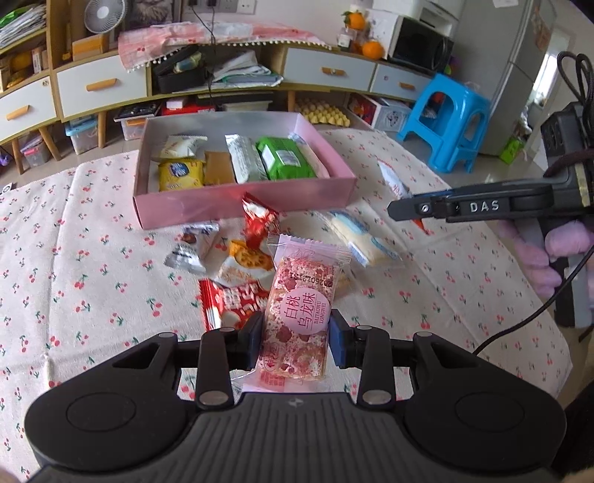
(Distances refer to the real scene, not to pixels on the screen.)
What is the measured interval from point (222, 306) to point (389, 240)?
218 millimetres

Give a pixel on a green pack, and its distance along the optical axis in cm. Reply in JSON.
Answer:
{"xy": [284, 158], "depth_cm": 30.9}

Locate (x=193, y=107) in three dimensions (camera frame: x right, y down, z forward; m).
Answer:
(-0.403, -0.578, 0.942)

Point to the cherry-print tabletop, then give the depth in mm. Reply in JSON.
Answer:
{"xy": [93, 268], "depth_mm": 220}

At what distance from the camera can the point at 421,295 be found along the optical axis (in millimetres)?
274

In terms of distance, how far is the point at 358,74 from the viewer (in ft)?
3.573

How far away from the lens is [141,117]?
872 millimetres

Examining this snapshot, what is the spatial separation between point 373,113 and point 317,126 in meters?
0.355

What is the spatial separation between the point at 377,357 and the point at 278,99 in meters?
1.399

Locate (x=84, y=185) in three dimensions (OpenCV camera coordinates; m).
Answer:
(-0.286, -0.092, 0.288)

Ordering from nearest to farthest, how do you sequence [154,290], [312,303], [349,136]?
[312,303]
[154,290]
[349,136]

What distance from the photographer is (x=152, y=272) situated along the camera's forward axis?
0.760 feet

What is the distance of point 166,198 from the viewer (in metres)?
0.242

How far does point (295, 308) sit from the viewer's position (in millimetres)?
139

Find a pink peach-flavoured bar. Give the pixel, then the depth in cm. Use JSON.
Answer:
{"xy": [297, 320], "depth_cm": 13.6}

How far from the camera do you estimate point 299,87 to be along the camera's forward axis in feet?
3.465

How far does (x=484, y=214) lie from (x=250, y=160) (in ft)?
0.864

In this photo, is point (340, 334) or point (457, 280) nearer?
point (340, 334)

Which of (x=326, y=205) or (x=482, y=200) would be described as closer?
(x=482, y=200)

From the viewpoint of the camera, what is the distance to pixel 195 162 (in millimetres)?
314

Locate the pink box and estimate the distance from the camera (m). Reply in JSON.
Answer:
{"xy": [198, 208], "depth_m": 0.267}
